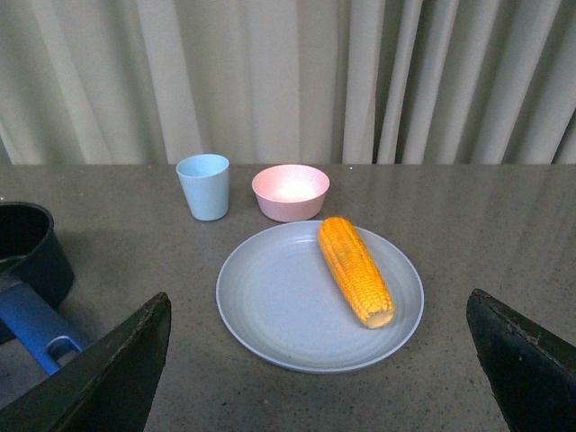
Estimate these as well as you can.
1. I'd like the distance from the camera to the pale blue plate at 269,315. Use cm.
39.1 cm
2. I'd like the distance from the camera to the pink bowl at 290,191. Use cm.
60.7 cm
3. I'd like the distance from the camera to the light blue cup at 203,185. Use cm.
50.6 cm
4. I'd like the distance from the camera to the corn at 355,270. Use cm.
38.4 cm
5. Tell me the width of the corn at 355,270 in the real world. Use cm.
4.8 cm
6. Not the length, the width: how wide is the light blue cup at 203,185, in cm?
6.7 cm
